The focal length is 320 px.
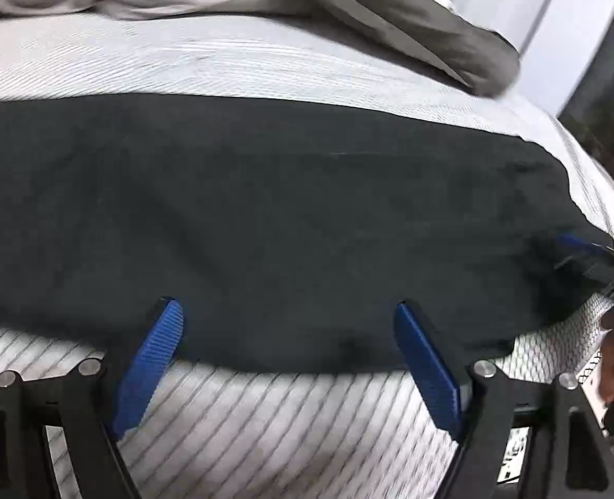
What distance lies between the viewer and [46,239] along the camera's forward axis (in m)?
0.14

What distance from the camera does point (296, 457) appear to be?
0.14m

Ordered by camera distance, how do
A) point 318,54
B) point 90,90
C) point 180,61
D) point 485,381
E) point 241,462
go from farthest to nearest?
point 318,54 > point 180,61 > point 90,90 > point 241,462 > point 485,381

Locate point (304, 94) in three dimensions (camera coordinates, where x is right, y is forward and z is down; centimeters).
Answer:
(-0.1, 37.1, -19.3)

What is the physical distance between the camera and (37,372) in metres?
0.11

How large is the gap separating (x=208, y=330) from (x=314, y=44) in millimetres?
536

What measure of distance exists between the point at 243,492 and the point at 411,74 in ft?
2.12

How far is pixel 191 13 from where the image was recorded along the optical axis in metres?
0.47

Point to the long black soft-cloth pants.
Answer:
[245, 211]

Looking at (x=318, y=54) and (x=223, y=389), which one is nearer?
(x=223, y=389)

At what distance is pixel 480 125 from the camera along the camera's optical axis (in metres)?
0.49

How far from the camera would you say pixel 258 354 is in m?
0.16

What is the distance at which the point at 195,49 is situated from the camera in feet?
1.25

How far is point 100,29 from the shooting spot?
0.36 meters

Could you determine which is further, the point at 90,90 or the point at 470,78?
the point at 470,78

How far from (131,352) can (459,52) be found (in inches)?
26.06

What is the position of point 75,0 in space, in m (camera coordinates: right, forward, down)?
(-0.430, 0.342, -0.456)

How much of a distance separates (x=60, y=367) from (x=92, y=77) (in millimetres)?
333
